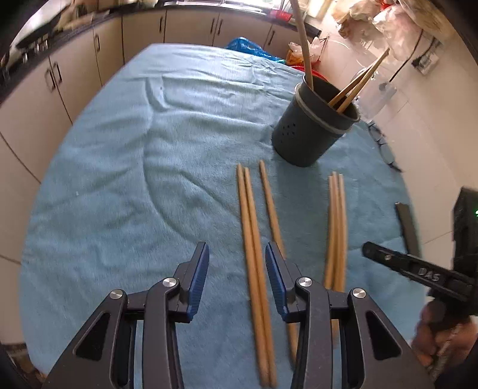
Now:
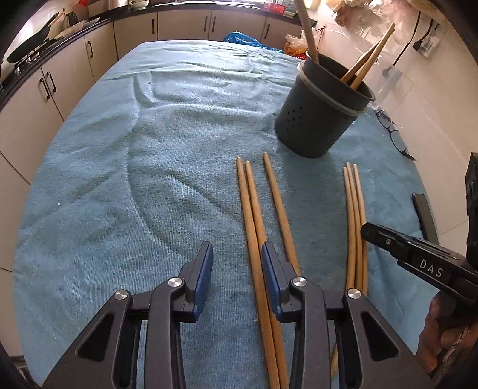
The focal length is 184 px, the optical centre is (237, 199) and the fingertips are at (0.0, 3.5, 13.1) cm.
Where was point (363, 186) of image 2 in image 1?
[347, 194]
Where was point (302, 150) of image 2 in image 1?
[293, 160]
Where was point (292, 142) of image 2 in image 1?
[285, 153]
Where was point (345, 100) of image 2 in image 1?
[332, 121]
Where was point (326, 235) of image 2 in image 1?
[310, 233]
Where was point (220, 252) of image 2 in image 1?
[221, 241]
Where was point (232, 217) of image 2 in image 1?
[232, 212]
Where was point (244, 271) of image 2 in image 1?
[240, 257]
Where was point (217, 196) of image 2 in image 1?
[220, 195]
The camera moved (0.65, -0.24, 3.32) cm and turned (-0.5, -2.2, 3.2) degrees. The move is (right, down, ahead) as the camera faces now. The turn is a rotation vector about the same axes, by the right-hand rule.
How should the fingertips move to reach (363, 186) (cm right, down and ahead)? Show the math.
Match in image 1: (347, 194)
Lens distortion: too large to triangulate
Depth ≈ 19.9 cm
Right of the camera ≈ 16.5 cm
Down from the camera ≈ -1.7 cm
Offset = (right, down, depth) − fingertips = (16.5, -1.7, 19.9) − (0.0, 3.5, 13.1) = (16.5, -5.2, 6.8) cm
Between the fingers? no
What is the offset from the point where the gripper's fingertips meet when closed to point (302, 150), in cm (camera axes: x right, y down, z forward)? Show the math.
Match in image 1: (293, 160)
Lens distortion: small
With the camera's turn undone = (293, 160) rotated by (0.5, 2.2, -3.2) degrees = (299, 155)
Shift in y = 155 − 150 = 5 px, too small to triangulate
Depth ≈ 18.8 cm
Right of the camera ≈ 7.2 cm
Down from the camera ≈ -5.4 cm
Offset = (right, down, depth) − fingertips = (7.2, -5.4, 18.8) − (0.0, 3.5, 13.1) = (7.2, -8.9, 5.7) cm
Between the fingers? no
